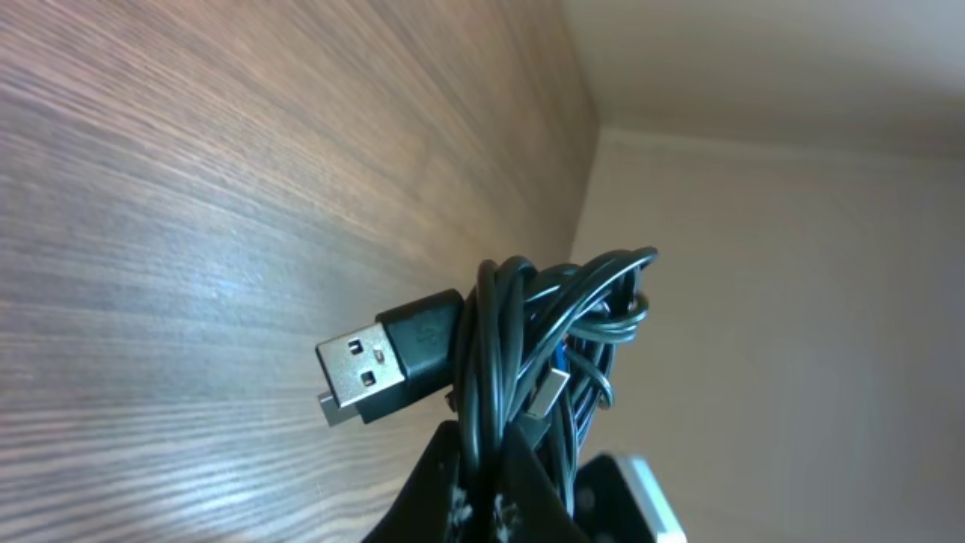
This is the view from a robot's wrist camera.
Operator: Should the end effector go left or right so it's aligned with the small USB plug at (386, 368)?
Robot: left
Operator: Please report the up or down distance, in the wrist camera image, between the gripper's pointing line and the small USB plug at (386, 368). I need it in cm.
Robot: 0.2 centimetres up
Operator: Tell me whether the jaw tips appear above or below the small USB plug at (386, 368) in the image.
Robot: below
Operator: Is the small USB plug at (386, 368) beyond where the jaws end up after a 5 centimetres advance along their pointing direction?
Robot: no
